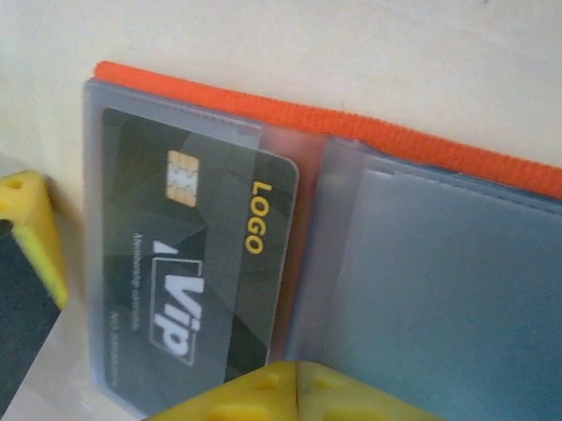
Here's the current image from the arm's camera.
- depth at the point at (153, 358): 126mm
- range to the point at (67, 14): 115mm
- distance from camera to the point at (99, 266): 129mm
